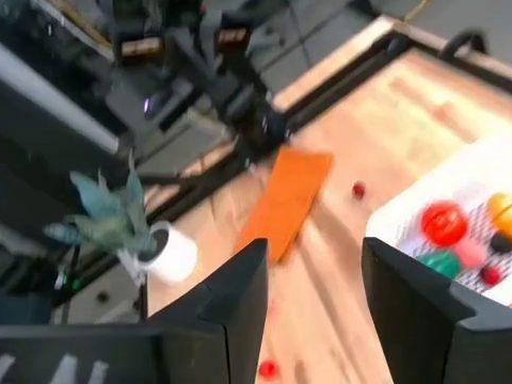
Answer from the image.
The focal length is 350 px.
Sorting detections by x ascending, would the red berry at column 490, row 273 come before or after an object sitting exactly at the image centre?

after

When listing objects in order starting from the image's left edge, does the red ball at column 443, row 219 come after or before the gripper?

after

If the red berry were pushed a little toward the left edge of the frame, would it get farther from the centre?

no

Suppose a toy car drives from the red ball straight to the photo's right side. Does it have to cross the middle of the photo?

no

